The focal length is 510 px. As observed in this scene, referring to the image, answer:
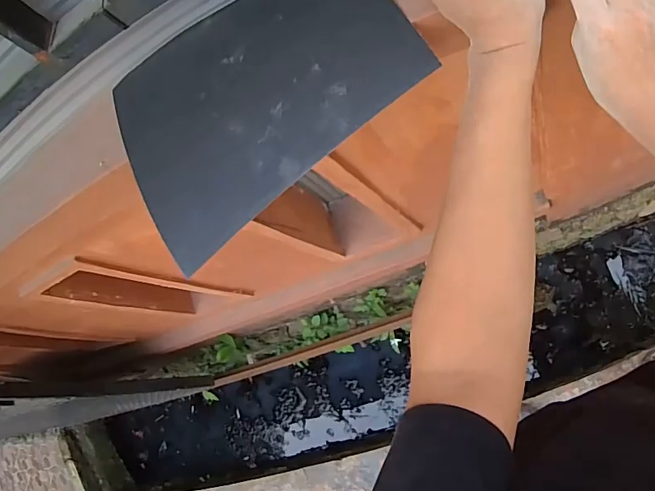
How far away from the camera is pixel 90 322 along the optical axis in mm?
1088

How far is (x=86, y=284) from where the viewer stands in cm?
89.7

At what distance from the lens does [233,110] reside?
41.5cm

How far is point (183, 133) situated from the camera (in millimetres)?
435

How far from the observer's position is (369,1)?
1.246 ft

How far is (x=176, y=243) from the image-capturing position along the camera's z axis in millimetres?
439

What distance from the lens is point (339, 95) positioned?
38.0 cm

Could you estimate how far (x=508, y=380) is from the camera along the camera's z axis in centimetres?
31.7

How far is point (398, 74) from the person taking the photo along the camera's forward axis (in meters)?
0.364
